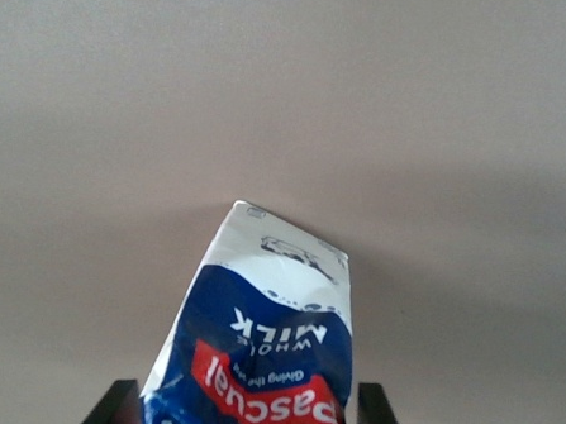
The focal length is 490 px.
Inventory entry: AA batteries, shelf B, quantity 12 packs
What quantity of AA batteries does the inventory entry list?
The entry lists 12 packs of AA batteries.
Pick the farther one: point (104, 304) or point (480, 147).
Point (104, 304) is further.
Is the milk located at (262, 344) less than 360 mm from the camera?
yes
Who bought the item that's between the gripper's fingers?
Can't tell from the photo.
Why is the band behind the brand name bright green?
The band behind the brand name is actually red, not green.
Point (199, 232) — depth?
That's 296 mm.
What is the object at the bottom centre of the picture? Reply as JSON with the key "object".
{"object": "milk carton"}
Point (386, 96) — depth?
It's 266 mm away.
